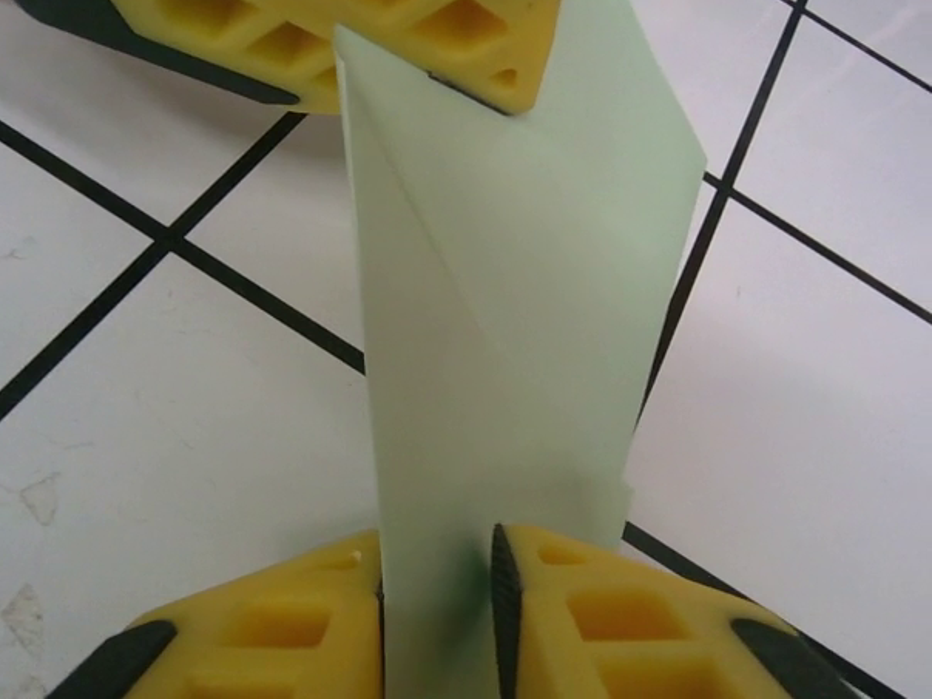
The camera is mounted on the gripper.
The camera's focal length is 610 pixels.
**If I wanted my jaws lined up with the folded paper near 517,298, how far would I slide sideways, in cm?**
That's 1.2 centimeters right.

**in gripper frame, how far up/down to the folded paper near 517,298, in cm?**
You'd move 2.9 centimeters up.

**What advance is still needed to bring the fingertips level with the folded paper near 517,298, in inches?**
Looks like 1.4 inches.

